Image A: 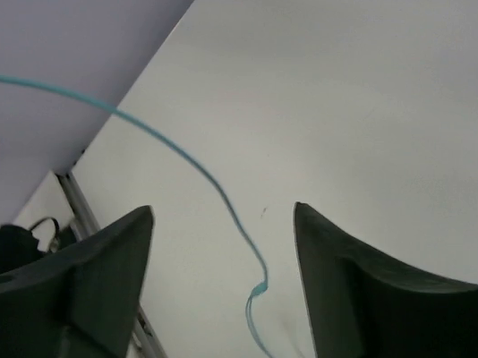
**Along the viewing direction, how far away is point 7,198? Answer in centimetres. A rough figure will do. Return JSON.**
{"value_cm": 70}

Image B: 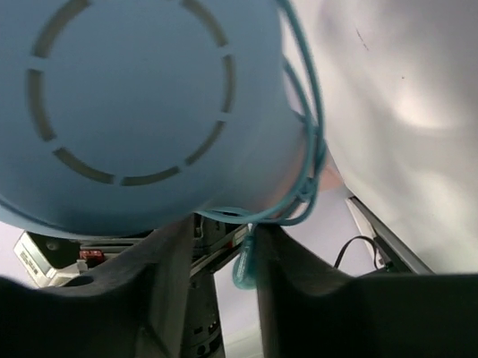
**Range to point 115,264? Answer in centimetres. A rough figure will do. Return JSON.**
{"value_cm": 9}

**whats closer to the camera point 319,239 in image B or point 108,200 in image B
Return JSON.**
{"value": "point 108,200 in image B"}

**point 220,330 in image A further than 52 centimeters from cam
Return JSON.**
{"value": false}

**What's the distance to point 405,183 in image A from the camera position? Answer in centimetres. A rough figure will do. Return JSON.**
{"value_cm": 30}

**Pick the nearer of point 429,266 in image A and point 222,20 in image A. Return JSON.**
{"value": "point 429,266 in image A"}

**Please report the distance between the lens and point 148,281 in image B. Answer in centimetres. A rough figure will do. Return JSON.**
{"value_cm": 8}

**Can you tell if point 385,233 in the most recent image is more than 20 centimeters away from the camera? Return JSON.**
{"value": true}

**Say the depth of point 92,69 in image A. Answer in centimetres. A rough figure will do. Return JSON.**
{"value_cm": 68}

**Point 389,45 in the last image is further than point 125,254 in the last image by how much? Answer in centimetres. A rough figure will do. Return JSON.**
{"value_cm": 6}

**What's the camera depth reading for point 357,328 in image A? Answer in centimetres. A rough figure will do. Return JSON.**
{"value_cm": 8}

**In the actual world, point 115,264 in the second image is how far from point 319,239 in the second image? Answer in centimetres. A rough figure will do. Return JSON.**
{"value_cm": 66}

